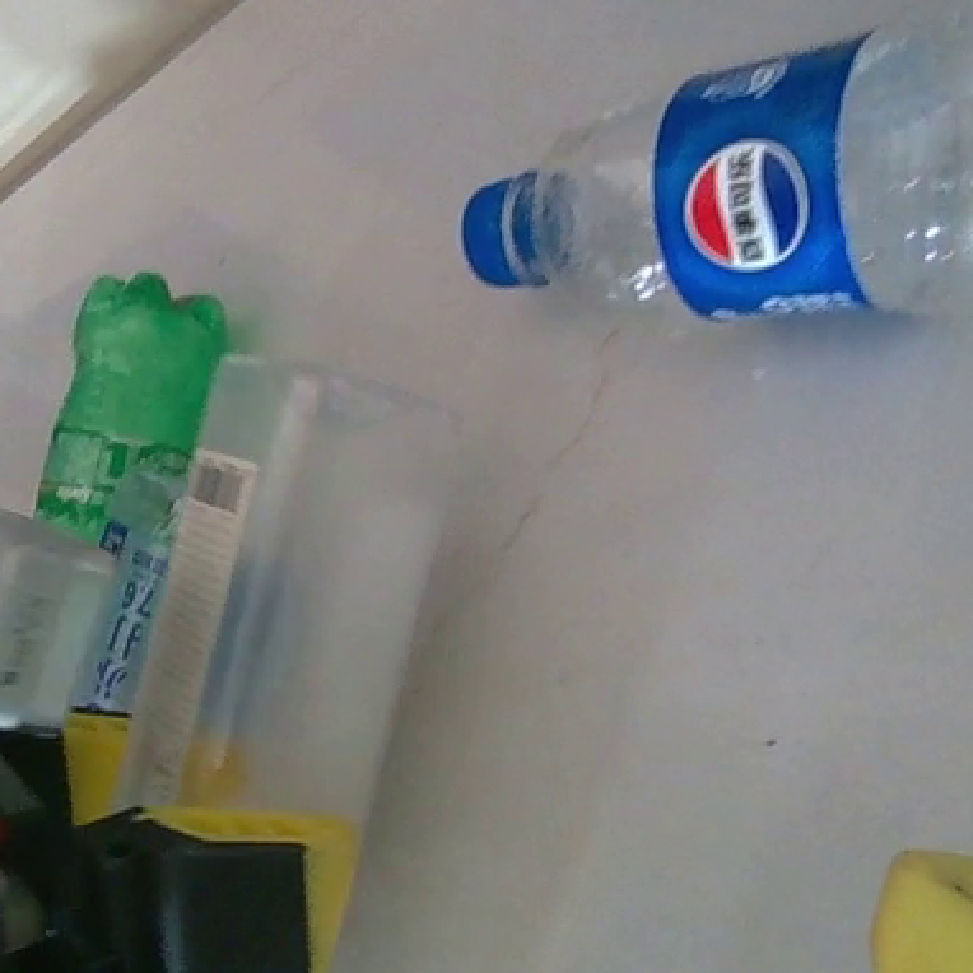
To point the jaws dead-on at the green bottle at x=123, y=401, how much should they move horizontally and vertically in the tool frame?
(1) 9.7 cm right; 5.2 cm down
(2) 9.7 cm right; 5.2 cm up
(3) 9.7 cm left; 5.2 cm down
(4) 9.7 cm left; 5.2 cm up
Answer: 3
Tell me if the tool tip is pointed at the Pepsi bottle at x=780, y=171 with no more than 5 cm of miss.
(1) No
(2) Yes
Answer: 1
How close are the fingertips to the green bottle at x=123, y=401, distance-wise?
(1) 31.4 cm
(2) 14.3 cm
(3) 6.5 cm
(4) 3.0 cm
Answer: 1
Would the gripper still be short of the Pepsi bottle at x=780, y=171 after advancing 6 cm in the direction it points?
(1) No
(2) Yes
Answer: 2
